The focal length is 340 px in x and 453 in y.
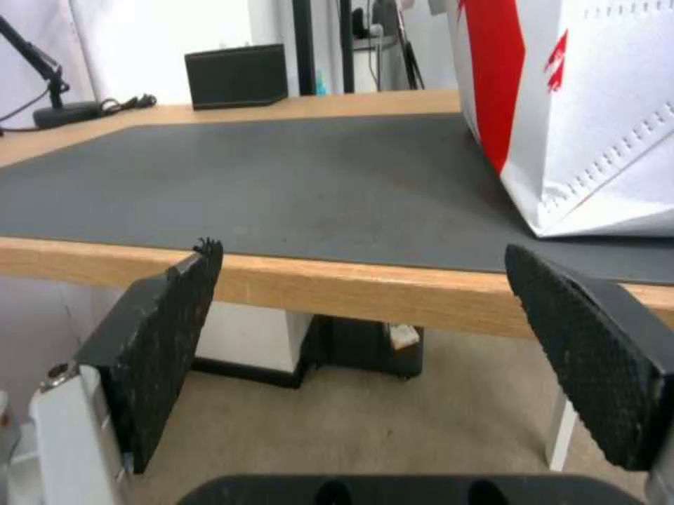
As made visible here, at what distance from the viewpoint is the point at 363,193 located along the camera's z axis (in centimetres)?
33.1

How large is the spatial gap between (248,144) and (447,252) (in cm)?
36.5

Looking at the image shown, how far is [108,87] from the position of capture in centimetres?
102.1

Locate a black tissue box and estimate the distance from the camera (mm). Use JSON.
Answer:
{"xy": [234, 76], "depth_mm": 778}

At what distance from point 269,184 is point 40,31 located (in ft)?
3.304

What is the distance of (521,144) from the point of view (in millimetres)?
233

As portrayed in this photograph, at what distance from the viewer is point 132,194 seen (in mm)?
393

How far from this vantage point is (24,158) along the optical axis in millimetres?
594

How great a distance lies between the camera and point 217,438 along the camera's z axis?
44.75 inches

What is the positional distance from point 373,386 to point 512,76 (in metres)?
1.076

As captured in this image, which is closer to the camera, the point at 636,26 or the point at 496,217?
the point at 636,26

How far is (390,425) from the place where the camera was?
1.091 meters

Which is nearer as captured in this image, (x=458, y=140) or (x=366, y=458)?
(x=458, y=140)

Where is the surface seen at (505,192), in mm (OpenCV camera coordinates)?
(146, -40, 302)

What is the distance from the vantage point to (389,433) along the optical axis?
1071 mm

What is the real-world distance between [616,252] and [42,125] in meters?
1.111

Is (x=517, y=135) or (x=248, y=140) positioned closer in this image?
(x=517, y=135)

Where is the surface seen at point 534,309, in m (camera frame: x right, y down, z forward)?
(0.063, 0.014, 0.111)
